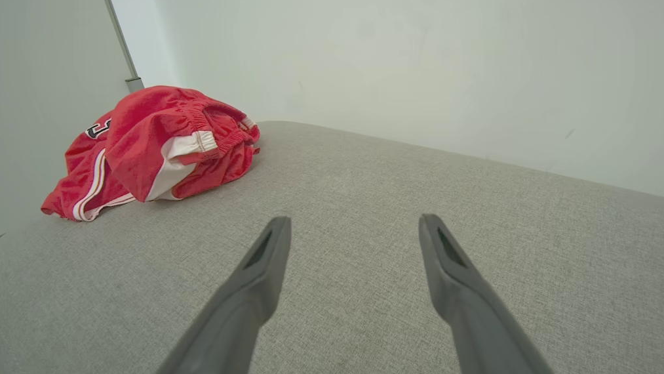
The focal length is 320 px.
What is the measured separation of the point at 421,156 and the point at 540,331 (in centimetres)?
28.3

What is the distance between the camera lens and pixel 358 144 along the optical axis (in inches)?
19.07

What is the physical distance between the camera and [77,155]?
0.43m

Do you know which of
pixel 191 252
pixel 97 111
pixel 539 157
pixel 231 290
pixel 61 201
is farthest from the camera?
pixel 97 111

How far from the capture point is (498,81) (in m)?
0.53

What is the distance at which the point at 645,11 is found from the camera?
37.5cm

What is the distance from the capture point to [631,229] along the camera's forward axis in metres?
0.25

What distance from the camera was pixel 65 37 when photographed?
3.027ft

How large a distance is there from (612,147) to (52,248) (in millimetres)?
757

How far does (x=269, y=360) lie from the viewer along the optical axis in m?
0.20

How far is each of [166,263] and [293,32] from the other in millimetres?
639

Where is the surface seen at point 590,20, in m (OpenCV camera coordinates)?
(0.363, -0.238, 0.419)

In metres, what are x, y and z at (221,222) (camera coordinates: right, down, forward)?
(-0.111, 0.037, 0.330)

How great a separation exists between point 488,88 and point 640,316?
45.3cm

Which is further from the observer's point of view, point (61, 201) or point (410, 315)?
point (61, 201)

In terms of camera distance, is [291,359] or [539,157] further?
[539,157]

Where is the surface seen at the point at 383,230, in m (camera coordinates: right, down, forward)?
(0.047, 0.039, 0.281)

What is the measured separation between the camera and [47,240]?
0.38 m

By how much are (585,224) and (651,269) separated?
6.3 centimetres

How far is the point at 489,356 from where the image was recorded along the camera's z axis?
0.06 metres

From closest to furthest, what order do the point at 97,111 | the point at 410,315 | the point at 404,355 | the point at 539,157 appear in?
the point at 404,355 → the point at 410,315 → the point at 539,157 → the point at 97,111

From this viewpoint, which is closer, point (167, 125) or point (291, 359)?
point (291, 359)

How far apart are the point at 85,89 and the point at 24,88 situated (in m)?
0.14
